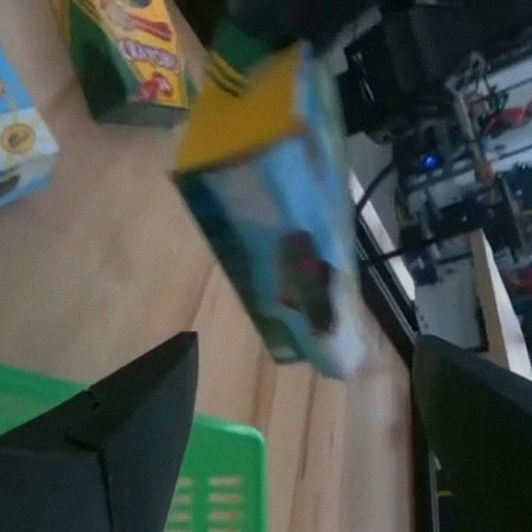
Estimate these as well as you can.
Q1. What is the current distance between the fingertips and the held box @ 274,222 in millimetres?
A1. ~32 mm

